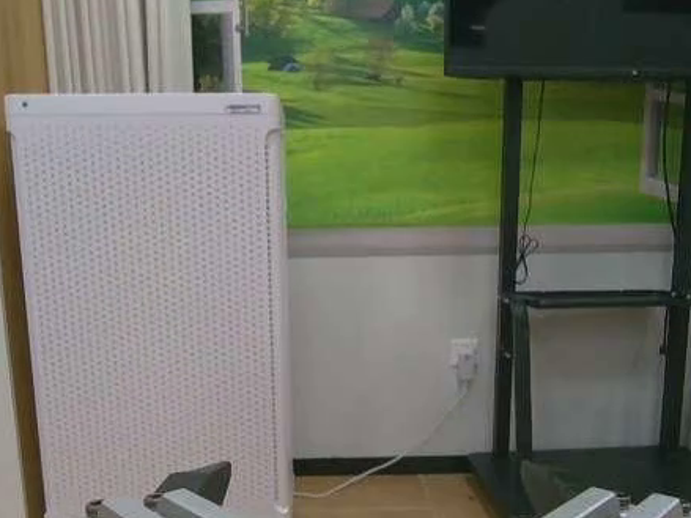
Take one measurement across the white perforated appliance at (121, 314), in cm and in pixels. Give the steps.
True span ≈ 55.7 cm
Endpoints: (29, 323), (286, 298)
Span in the image = √((286 - 29)² + (323 - 298)²) = 258 px
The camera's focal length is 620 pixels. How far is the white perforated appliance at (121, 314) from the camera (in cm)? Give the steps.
Distance = focal length × true span / span in the image = 620 × 55.7 / 258 = 133.9 cm
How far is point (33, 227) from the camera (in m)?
1.299
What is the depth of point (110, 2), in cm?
156.3
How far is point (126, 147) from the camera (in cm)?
127.5
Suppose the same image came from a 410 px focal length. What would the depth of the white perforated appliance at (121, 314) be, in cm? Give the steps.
Distance = focal length × true span / span in the image = 410 × 55.7 / 258 = 88.5 cm
